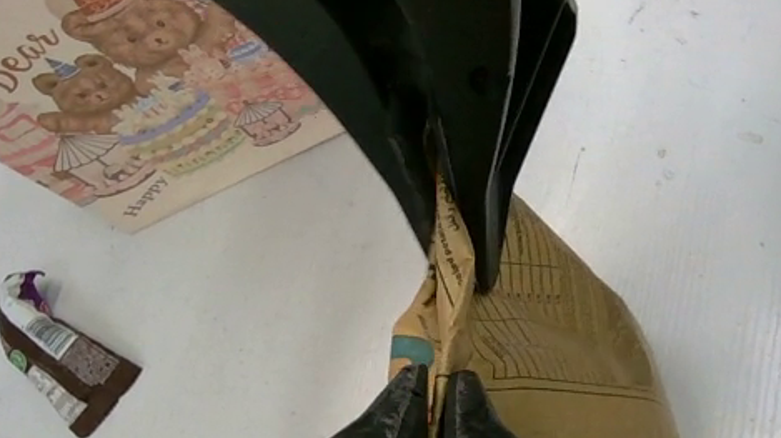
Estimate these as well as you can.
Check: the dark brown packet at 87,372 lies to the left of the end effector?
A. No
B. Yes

B.

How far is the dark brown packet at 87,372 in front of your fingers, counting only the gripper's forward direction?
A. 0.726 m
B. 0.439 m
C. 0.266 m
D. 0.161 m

D.

